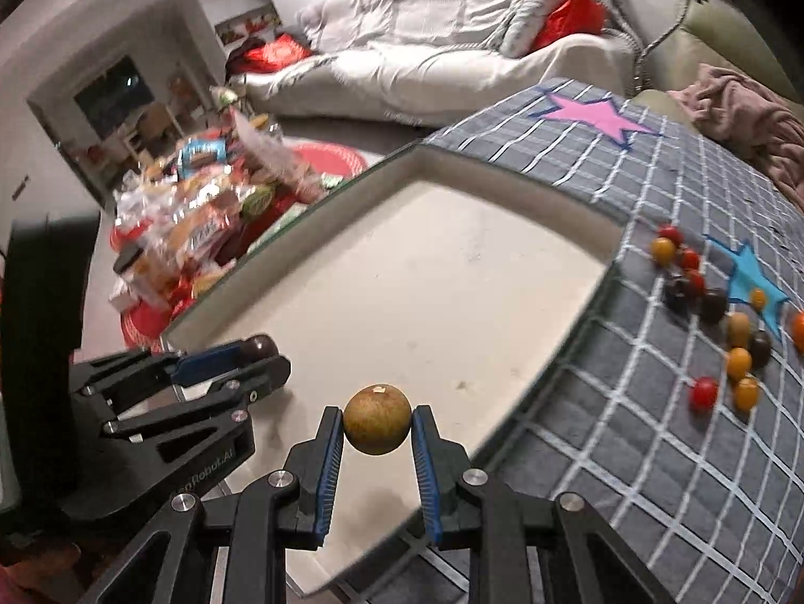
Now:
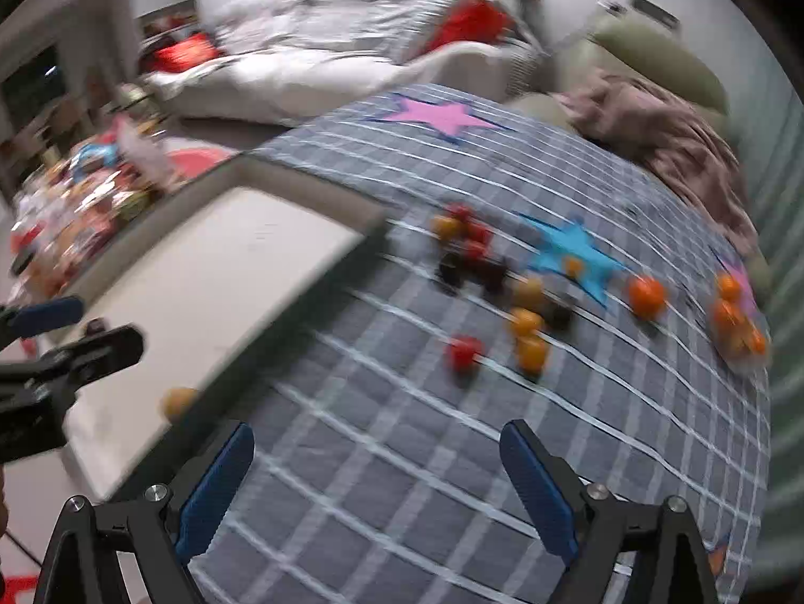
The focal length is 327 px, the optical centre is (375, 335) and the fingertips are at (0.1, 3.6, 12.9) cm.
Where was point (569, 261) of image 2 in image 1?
[754, 292]
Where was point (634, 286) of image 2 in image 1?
[797, 319]
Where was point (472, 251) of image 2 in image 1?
[694, 279]
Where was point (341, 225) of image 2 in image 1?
[557, 234]
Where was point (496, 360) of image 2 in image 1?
[720, 401]
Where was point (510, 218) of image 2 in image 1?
[699, 239]
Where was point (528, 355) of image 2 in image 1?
[742, 395]
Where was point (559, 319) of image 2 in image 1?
[758, 357]
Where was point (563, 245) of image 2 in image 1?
[744, 272]
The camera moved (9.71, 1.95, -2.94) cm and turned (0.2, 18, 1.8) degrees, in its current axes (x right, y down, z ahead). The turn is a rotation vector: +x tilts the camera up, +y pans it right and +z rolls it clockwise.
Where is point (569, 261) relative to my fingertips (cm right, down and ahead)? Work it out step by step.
Same point in image 1: (754, 292)
Lens distortion: too large to triangulate
Estimated depth ≈ 24.2 cm
Right of the camera ≈ 16.8 cm
Down from the camera ≈ -6.4 cm
Offset = (right, down, depth) - fingertips = (16.8, -6.4, 24.2) - (0.1, 3.6, 12.9) = (16.7, -10.0, 11.3) cm
If I closed now, would that point be between the fingertips? no
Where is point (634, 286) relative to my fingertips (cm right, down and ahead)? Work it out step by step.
Same point in image 1: (797, 319)
Lens distortion: too large to triangulate
Estimated depth ≈ 22.0 cm
Right of the camera ≈ 23.0 cm
Down from the camera ≈ -4.4 cm
Offset = (right, down, depth) - fingertips = (23.0, -4.4, 22.0) - (0.1, 3.6, 12.9) = (22.9, -8.0, 9.1) cm
If I closed now, would that point be between the fingertips? no
